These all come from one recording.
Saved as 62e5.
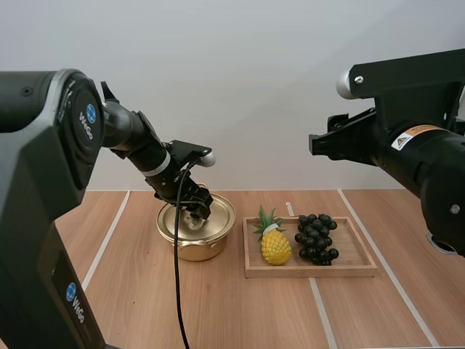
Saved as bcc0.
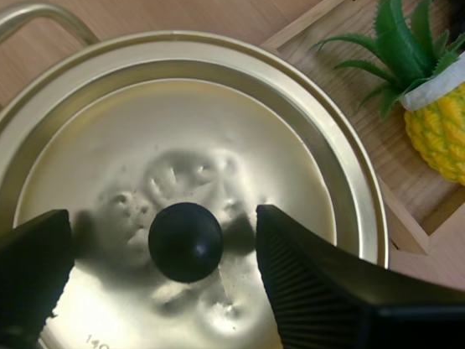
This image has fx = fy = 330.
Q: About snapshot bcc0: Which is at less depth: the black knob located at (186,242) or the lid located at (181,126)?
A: The black knob.
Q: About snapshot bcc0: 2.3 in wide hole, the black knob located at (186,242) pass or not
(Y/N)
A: Y.
